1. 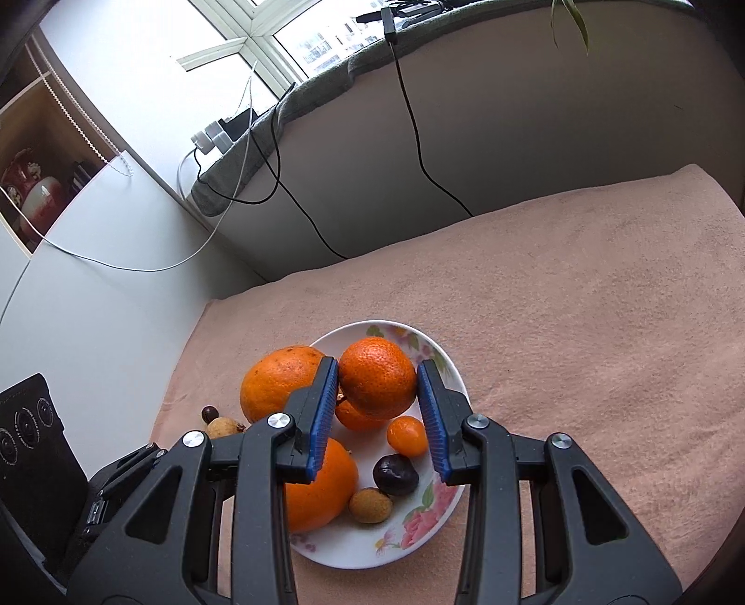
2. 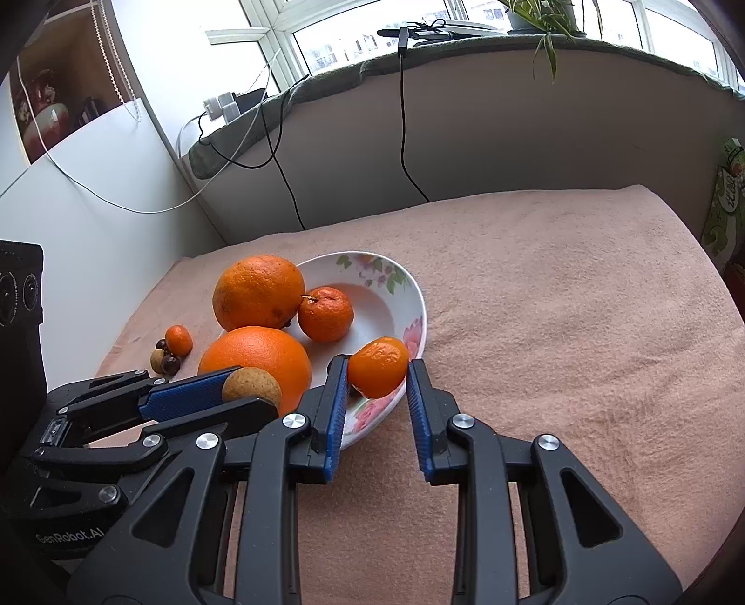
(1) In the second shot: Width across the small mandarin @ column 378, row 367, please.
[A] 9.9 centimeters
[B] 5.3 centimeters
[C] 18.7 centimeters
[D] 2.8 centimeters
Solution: D
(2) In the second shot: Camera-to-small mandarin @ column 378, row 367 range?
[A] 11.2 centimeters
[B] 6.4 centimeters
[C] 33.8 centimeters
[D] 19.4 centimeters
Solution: A
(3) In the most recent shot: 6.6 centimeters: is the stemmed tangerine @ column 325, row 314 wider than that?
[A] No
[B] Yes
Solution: A
